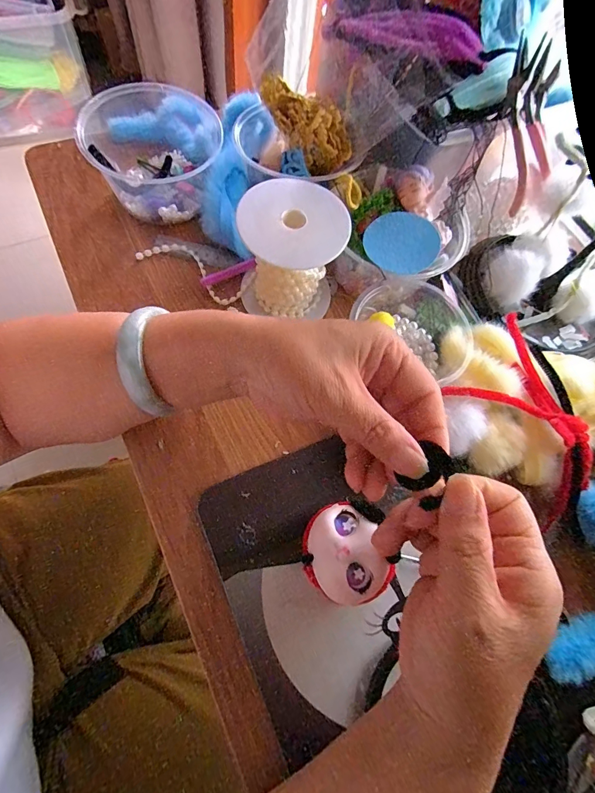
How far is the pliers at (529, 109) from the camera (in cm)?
31.0
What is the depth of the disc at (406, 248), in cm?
29.7
